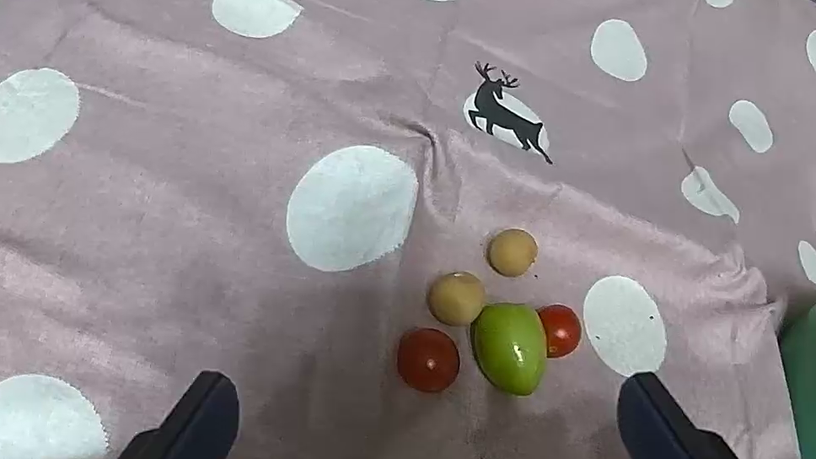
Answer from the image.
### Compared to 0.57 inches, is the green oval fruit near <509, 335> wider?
Yes.

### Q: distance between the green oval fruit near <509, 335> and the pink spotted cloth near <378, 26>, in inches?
The green oval fruit near <509, 335> and the pink spotted cloth near <378, 26> sit about 10.2 inches from each other.

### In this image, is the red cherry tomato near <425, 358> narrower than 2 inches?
Yes.

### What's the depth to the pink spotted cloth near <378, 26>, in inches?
In this image, the depth of the pink spotted cloth near <378, 26> is roughly 14.5 inches.

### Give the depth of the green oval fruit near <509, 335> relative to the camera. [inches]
The green oval fruit near <509, 335> appears at a camera distance of 9.0 inches.

